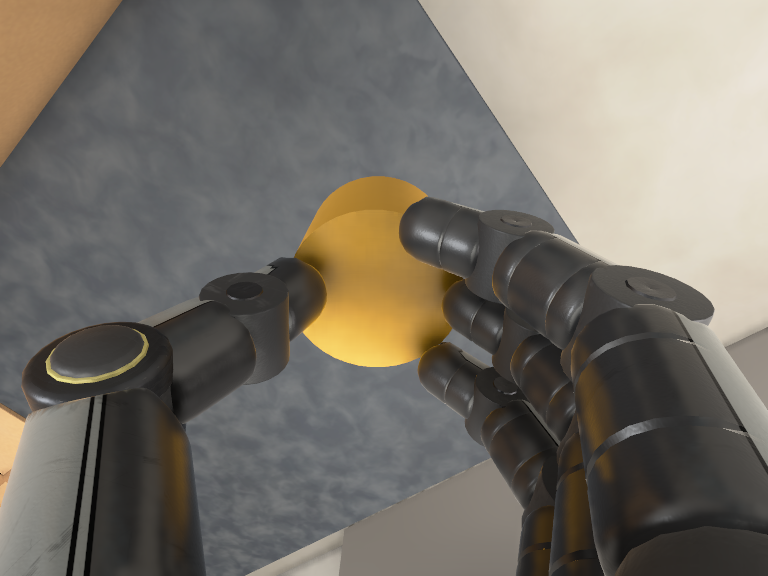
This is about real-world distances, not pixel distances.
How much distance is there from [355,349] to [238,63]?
350 mm

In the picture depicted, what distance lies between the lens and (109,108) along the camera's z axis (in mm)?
428

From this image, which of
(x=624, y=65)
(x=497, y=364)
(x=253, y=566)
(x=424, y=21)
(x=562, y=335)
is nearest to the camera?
(x=562, y=335)

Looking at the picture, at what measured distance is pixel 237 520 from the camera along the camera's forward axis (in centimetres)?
75.8

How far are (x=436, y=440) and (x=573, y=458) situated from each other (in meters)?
0.580

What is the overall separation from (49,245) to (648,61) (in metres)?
1.272

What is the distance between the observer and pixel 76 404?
0.082 meters

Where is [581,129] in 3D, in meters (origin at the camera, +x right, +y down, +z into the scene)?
(0.519, -0.416, 1.121)

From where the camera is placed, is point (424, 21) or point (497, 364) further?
point (424, 21)

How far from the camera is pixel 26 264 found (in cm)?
52.0

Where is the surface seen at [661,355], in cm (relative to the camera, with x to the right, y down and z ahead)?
(4.4, 1.1, 6.7)

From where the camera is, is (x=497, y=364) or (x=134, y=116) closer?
(x=497, y=364)

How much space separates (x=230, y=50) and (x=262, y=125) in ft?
0.227

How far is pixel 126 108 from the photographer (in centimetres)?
42.8

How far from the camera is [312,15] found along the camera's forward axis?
0.383 metres

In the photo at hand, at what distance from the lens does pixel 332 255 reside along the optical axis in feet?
0.530

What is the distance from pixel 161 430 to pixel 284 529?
80.4 centimetres

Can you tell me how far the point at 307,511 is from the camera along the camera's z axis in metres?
0.737

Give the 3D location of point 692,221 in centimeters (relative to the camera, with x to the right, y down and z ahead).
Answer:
(88.9, -19.2, 123.0)

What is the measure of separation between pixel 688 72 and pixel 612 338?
131.7 centimetres

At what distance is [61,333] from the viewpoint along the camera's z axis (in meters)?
0.569

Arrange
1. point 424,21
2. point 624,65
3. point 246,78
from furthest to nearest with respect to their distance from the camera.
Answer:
point 624,65, point 246,78, point 424,21
